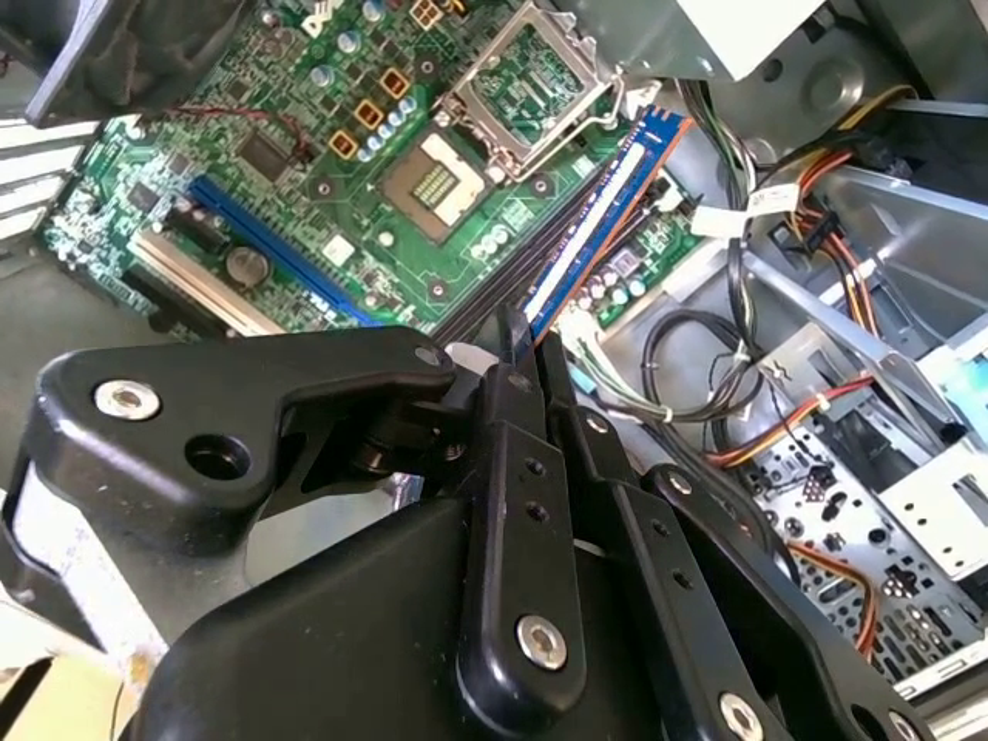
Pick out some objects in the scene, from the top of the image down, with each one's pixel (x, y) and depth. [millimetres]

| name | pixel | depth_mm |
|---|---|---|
| black cooling fan | [93, 59] | 154 |
| black cable bundle | [695, 93] | 281 |
| green computer motherboard | [332, 141] | 282 |
| black cable bundle | [723, 403] | 311 |
| perforated metal drive bay | [928, 630] | 265 |

